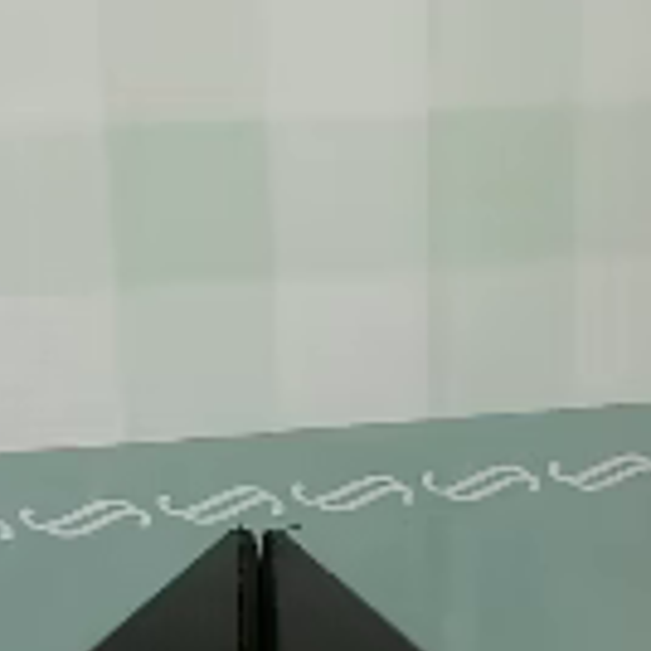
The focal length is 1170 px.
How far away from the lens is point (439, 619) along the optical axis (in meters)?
0.320

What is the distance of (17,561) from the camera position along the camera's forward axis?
0.296 meters

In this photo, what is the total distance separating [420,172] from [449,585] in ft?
0.368

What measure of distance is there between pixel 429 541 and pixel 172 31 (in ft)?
0.487

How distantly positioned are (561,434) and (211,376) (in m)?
0.097

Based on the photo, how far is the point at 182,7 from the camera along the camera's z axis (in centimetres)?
28.1

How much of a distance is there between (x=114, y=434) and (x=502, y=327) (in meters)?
0.105

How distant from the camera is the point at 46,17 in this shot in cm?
27.6

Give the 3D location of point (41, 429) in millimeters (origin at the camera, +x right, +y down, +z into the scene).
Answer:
(-72, 26, 292)

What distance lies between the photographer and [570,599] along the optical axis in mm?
326

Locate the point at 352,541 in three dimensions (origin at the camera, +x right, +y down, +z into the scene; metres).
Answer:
(0.007, 0.058, 0.312)

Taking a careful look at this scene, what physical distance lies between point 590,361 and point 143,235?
0.123m

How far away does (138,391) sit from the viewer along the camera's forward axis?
0.295 metres

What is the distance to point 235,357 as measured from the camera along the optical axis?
0.299 m

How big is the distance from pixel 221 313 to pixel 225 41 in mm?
66

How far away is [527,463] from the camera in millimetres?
318

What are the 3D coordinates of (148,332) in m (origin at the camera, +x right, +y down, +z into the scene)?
(-0.045, 0.002, 0.293)

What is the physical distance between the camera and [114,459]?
297 mm
